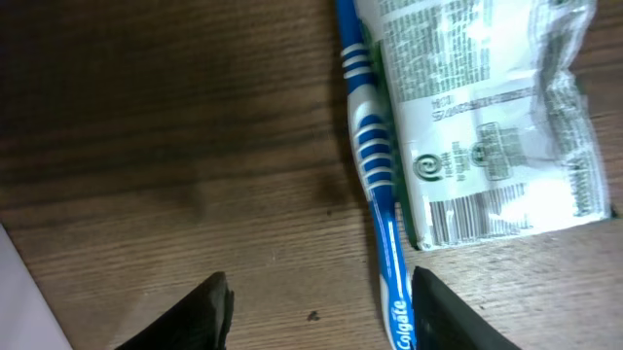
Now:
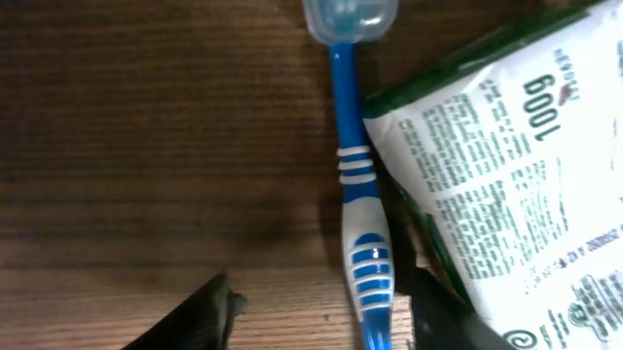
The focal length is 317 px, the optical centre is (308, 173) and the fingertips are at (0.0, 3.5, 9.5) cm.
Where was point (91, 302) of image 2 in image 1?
[141, 221]
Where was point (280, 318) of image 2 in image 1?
[291, 218]
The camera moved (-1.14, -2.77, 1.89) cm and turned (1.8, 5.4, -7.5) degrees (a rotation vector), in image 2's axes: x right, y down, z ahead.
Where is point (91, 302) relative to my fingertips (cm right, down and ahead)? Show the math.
In image 1: (141, 221)
Lens distortion: small
Without the rotation = (141, 221) rotated by (-1.8, -5.4, 7.5) degrees = (94, 209)
Disparity in y = 209 - 302 = -93 px
Pixels from centre = 209 - 173 = 36 px
Depth = (focal length × move down - pixels from centre × move ahead) / disparity = (317 × (-2.77) - 36 × 1.89) / (-93) = (-878.09 - 68.04) / (-93) = -946.13 / (-93) = 10.2 cm
Right of the camera = (x - centre x) × depth / focal length = (91 - 308) × 10.2 / 317 = -7.0 cm
Down from the camera = (y - centre y) × depth / focal length = (302 - 173) × 10.2 / 317 = 4.2 cm
From the fingertips = (right, down, depth) - fingertips = (-7.0, 4.2, 10.2) - (0.0, 3.5, 9.5) = (-7.0, 0.7, 0.7) cm
Between the fingers? no
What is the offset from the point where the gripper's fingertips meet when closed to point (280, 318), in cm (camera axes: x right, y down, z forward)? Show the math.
In image 1: (291, 218)
Lens distortion: small
Without the rotation = (291, 218) rotated by (-1.8, -5.4, 7.5) degrees = (254, 224)
Disparity in y = 224 - 318 = -94 px
Pixels from centre = 224 - 173 = 51 px
Depth = (focal length × move down - pixels from centre × move ahead) / disparity = (317 × (-2.77) - 51 × 1.89) / (-94) = (-878.09 - 96.39) / (-94) = -974.48 / (-94) = 10.4 cm
Right of the camera = (x - centre x) × depth / focal length = (280 - 308) × 10.4 / 317 = -0.9 cm
Down from the camera = (y - centre y) × depth / focal length = (318 - 173) × 10.4 / 317 = 4.8 cm
From the fingertips = (right, down, depth) - fingertips = (-0.9, 4.8, 10.4) - (0.0, 3.5, 9.5) = (-0.9, 1.3, 0.9) cm
Between the fingers? maybe
